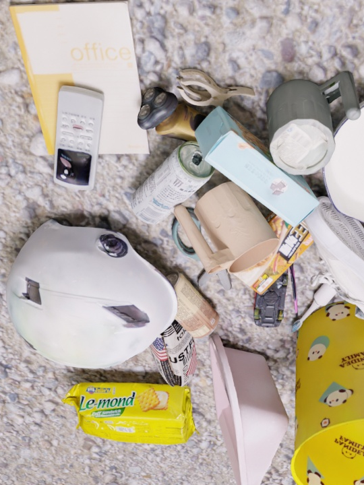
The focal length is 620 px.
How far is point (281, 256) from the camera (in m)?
0.91
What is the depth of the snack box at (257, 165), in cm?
79.6
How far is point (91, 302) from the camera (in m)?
0.85
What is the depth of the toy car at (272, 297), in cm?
99.6
